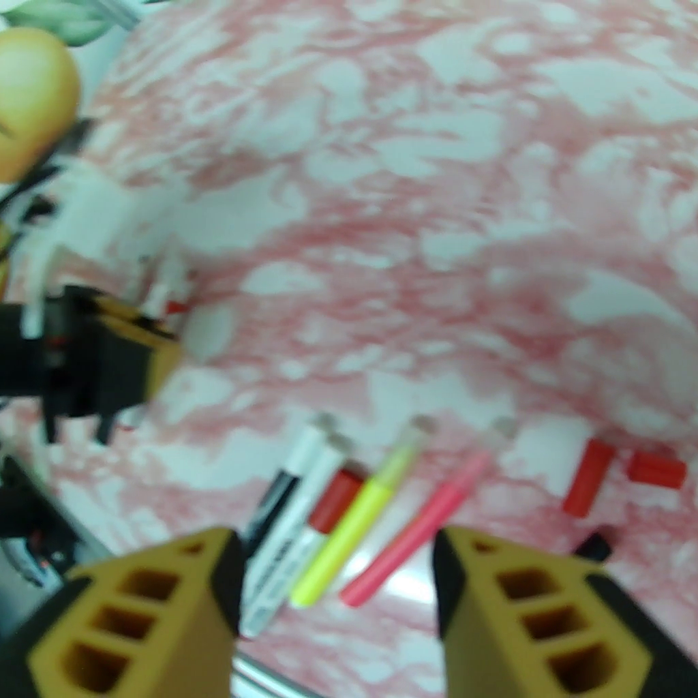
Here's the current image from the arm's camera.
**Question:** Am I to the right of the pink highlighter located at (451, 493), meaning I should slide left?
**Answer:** No.

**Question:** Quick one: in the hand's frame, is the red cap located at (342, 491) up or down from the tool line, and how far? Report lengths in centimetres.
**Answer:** 10cm down.

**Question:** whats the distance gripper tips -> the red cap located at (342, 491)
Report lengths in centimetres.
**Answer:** 15cm.

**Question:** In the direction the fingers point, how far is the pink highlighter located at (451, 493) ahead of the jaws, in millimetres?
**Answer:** 93mm.

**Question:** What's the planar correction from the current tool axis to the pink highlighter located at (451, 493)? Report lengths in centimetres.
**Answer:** 5cm right, then 8cm down.

